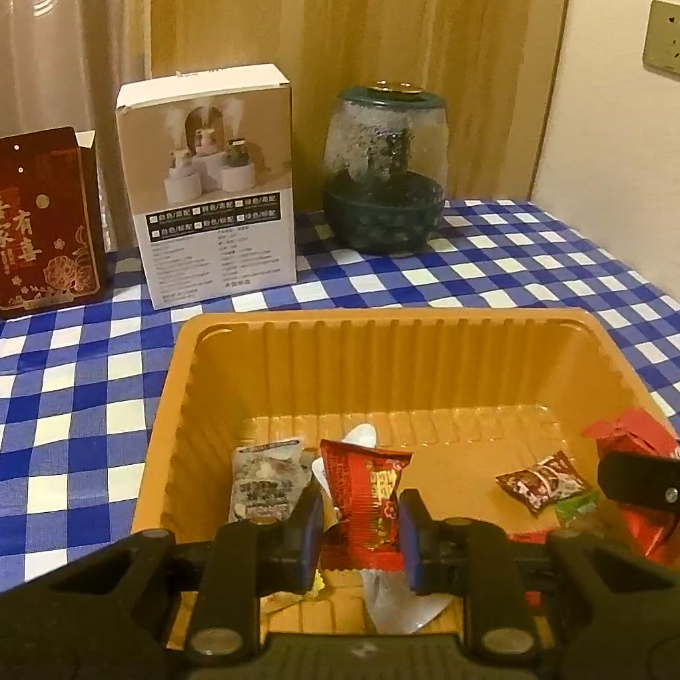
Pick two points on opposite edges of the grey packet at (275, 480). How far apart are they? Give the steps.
Real size: about 4.0 cm
Edge pixels: (232, 479), (307, 482)
Size in the image = sqrt((307 - 232)^2 + (482 - 479)^2) = 75 px
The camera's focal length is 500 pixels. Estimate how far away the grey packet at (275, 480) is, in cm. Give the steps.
Distance = focal length * real size / size in the image = 500 * 4.0 / 75 = 26.7 cm
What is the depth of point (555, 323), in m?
0.315
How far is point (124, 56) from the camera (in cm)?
94.3
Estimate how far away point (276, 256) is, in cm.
41.8
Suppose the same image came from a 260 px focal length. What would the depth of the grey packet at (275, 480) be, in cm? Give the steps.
Distance = focal length * real size / size in the image = 260 * 4.0 / 75 = 13.9 cm
